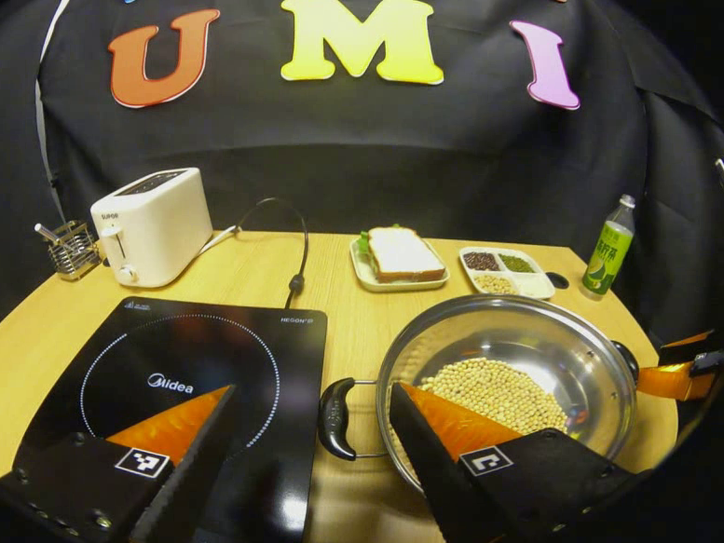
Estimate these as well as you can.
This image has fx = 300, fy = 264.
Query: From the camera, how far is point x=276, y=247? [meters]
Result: About 0.511m
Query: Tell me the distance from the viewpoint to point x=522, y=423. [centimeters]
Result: About 21.8cm
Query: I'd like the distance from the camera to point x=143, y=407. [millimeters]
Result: About 167mm
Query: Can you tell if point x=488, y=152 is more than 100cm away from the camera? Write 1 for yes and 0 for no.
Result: 0
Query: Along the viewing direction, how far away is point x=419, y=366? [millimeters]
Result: About 270mm
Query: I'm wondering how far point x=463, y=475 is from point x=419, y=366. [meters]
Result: About 0.204m
